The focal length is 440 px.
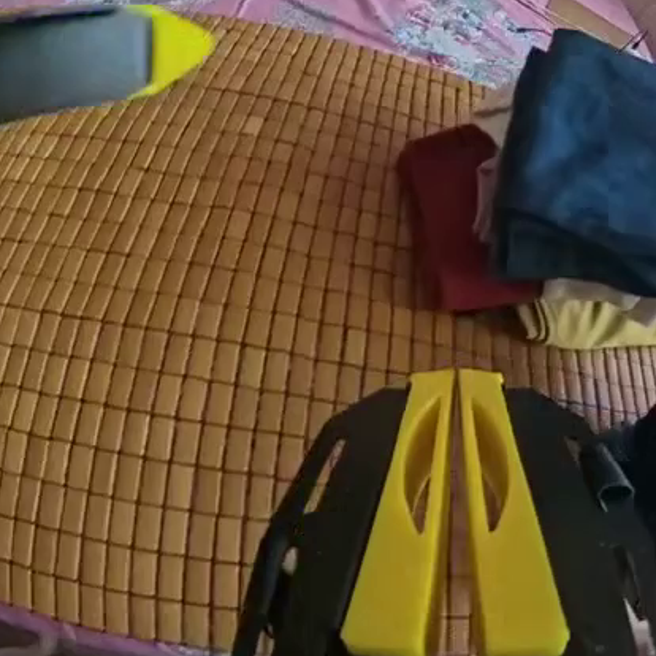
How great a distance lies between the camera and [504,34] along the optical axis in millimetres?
850

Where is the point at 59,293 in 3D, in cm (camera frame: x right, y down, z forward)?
(-30.1, -4.2, 46.0)

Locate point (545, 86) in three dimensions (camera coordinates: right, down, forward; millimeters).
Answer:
(199, -248, 367)

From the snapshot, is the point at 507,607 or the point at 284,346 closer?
the point at 507,607

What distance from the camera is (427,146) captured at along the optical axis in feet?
1.77

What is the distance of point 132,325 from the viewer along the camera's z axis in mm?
456

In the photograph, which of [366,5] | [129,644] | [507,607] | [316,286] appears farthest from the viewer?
[366,5]

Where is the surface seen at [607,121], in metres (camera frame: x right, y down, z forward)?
(0.261, -0.215, 0.352)

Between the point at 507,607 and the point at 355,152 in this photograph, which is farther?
the point at 355,152

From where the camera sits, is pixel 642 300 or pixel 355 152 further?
pixel 355 152

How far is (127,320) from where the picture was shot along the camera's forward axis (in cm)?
45.8

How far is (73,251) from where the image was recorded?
19.08 inches

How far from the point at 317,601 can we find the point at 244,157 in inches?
22.88

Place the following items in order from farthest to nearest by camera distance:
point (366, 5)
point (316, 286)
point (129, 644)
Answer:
point (366, 5), point (316, 286), point (129, 644)

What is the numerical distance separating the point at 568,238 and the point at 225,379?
35.5 centimetres

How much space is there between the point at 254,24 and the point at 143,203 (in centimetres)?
42.4

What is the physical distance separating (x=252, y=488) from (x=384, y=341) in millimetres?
208

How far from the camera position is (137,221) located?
1.675 ft

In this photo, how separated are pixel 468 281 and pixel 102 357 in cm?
38.9

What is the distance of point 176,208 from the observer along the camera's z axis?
524 mm

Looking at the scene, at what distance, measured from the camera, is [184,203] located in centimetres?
52.8

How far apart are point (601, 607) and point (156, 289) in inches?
19.36

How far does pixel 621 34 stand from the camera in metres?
1.07
